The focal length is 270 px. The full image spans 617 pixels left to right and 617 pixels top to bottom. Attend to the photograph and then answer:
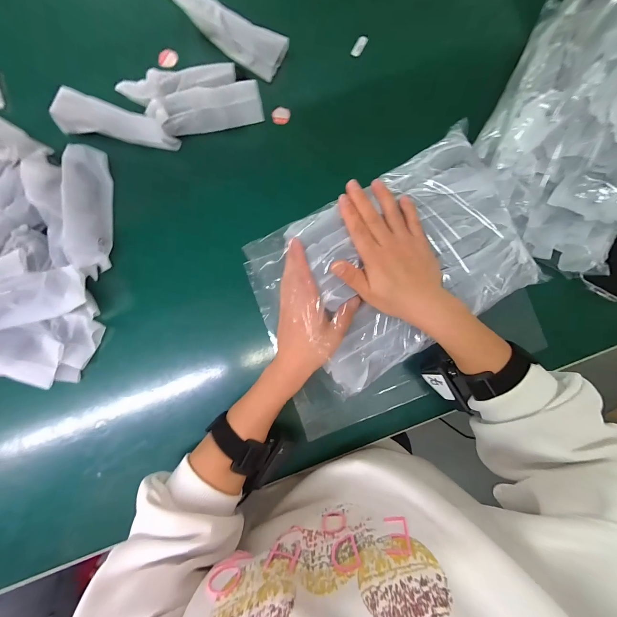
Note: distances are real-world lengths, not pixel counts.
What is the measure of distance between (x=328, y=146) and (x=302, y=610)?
0.492m

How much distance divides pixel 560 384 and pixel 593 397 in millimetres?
24

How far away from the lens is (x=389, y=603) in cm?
17.1

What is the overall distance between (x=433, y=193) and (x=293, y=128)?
226mm

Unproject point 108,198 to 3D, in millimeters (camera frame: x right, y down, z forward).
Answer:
(-266, -146, 355)

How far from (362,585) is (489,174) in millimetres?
409

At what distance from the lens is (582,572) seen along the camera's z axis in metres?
0.169

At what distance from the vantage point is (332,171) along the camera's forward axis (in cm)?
41.4

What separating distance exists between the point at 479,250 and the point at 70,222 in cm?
48.2

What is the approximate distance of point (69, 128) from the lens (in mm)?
336

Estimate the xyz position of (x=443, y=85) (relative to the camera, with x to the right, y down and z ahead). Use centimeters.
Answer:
(18.1, -29.9, 35.7)

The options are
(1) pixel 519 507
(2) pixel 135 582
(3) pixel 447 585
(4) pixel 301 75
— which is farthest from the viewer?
(4) pixel 301 75

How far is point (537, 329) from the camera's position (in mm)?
373

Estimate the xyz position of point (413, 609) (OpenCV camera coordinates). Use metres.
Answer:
(0.065, 0.186, 0.165)

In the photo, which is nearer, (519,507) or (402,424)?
(519,507)

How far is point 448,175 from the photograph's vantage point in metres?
0.312

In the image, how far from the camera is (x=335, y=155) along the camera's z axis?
1.326ft

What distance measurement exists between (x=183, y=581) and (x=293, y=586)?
102 millimetres

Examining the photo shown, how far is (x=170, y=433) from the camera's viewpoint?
1.146ft

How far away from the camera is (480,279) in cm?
31.0

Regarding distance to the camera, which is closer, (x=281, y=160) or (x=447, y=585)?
(x=447, y=585)

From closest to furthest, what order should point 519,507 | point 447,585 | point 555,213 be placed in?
point 447,585, point 519,507, point 555,213

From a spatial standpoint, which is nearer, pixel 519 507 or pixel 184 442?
pixel 519 507
